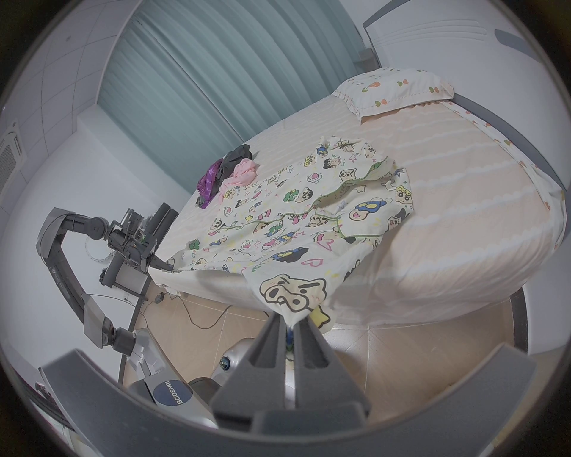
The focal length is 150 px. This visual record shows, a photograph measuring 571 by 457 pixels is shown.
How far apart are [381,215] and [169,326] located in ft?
5.797

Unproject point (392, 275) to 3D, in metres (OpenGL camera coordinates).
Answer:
(0.157, -0.068, -0.192)

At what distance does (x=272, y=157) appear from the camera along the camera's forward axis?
2.241 ft

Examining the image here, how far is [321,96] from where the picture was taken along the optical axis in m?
1.219

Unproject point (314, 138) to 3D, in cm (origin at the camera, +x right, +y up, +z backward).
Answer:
(12.1, 36.5, -56.4)

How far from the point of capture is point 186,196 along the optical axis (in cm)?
259.9

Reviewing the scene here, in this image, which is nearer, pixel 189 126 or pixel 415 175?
pixel 415 175

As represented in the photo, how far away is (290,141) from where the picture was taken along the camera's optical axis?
2.306 feet

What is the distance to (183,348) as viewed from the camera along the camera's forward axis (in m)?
0.833

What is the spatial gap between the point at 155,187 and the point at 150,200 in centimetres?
22.7

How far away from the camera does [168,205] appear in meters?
2.295

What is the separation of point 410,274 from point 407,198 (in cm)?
12.6

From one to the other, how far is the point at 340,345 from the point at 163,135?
2918mm

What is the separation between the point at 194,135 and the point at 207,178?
149.2 cm

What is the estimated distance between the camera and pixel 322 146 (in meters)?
0.441

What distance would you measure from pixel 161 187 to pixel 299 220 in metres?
3.009

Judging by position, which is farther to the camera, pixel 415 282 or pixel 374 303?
pixel 374 303

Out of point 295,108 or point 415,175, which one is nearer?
point 415,175

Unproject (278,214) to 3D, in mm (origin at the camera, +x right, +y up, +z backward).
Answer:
(-15, 35, -374)

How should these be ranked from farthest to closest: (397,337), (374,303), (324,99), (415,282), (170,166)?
(170,166)
(324,99)
(397,337)
(374,303)
(415,282)

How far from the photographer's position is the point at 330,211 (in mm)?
288

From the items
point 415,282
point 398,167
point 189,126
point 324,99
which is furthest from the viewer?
point 189,126

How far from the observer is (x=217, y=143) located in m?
1.770
